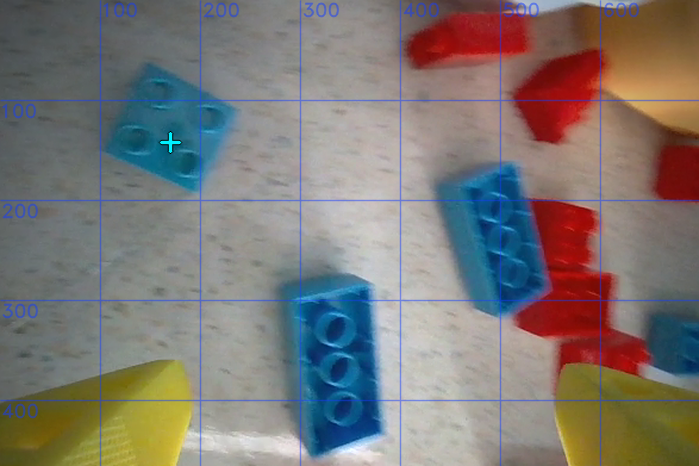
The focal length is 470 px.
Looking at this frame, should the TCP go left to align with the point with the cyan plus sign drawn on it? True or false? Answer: True
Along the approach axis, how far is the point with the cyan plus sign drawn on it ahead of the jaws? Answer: About 0.072 meters along the axis.
